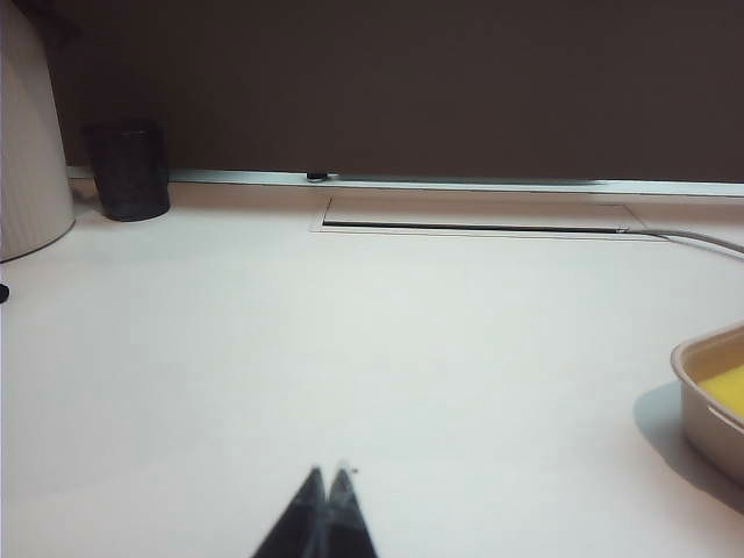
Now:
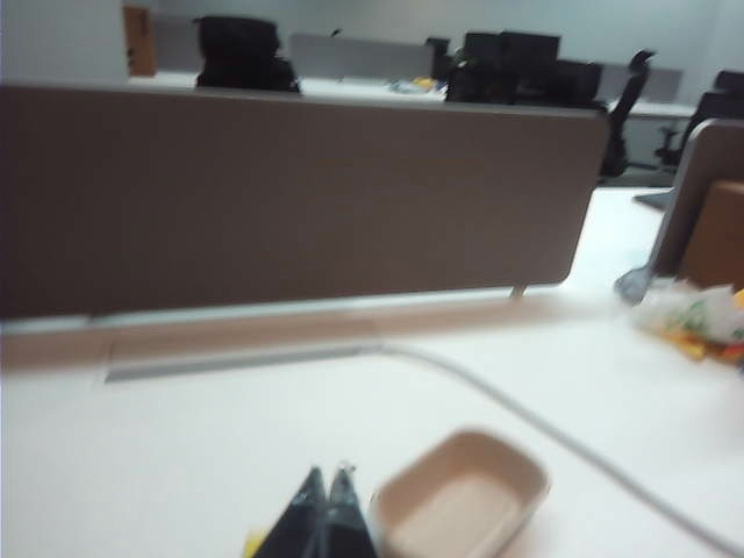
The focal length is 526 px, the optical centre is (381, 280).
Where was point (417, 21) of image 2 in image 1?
out of view
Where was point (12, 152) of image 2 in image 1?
out of view
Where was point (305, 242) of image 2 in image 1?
[551, 93]
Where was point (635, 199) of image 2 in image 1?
out of view
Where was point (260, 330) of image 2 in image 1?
[486, 202]
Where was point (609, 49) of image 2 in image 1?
out of view
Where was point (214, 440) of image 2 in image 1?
[437, 284]
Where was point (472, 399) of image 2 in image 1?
out of view
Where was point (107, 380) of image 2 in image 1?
[324, 225]
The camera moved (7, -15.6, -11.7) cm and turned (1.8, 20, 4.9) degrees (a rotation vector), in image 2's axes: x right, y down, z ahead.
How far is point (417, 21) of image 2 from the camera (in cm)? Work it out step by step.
In image 1: out of view, so can't triangulate
Depth ≈ 377.0 cm
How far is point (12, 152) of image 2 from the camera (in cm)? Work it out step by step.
In image 1: out of view, so can't triangulate
Depth ≈ 61.7 cm
